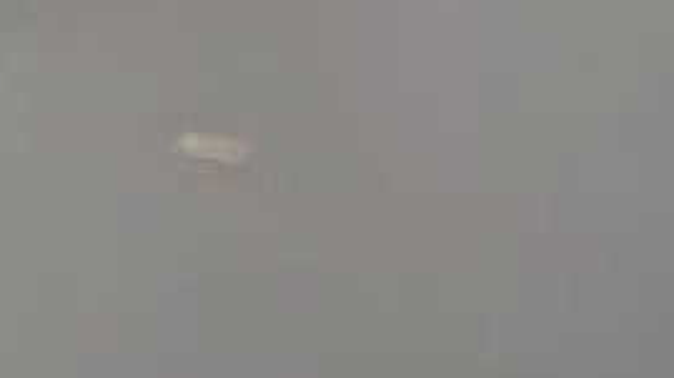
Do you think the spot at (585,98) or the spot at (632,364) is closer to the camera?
The spot at (632,364).
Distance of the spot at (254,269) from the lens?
18.8 cm.
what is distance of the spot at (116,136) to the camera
20.1 cm.
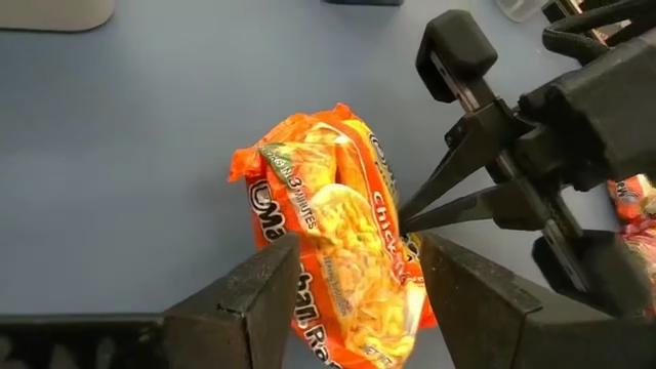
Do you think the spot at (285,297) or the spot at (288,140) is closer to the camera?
The spot at (285,297).
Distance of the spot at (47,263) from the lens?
13.3 cm.
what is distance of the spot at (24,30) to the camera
16.3 cm.
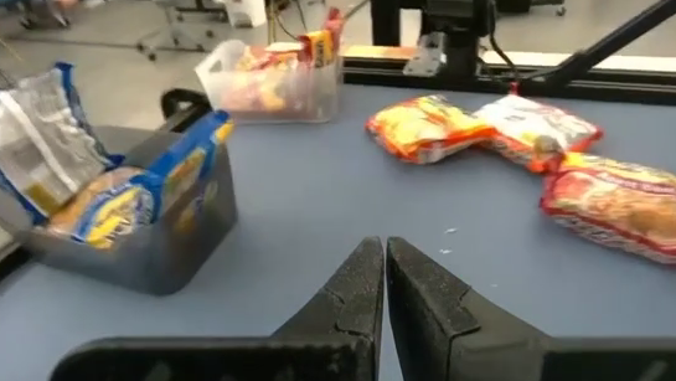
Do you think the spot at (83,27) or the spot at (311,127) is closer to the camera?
The spot at (311,127).
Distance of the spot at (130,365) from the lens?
3.6 cm.
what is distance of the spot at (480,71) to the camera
61.8 cm.
